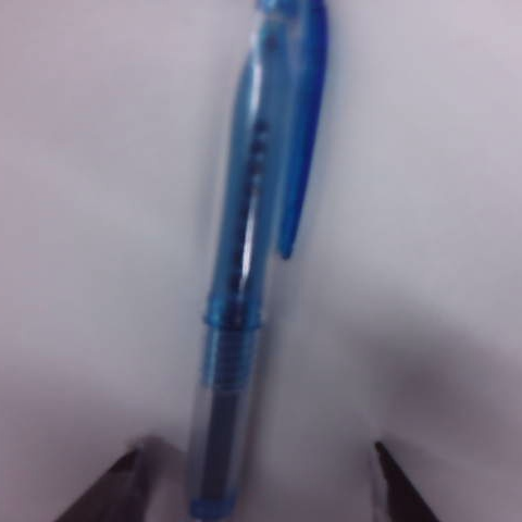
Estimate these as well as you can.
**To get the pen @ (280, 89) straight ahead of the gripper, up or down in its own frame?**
up

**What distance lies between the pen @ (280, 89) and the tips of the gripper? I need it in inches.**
roughly 2.6 inches

